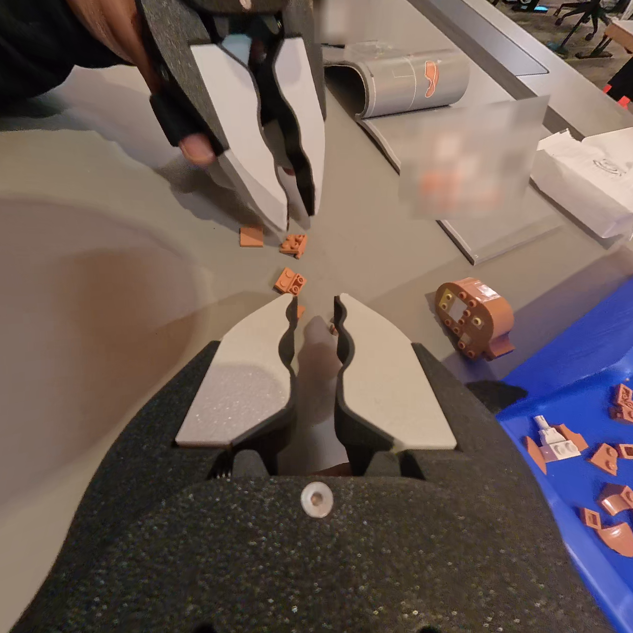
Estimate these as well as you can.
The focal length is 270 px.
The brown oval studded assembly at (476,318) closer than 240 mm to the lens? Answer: yes
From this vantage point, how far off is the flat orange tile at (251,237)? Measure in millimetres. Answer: 193 mm
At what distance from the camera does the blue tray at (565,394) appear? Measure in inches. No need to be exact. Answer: 3 in
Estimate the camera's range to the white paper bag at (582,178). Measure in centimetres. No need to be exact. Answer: 24 cm
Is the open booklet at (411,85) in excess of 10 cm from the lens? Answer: yes
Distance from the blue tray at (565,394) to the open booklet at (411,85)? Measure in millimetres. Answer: 308 mm
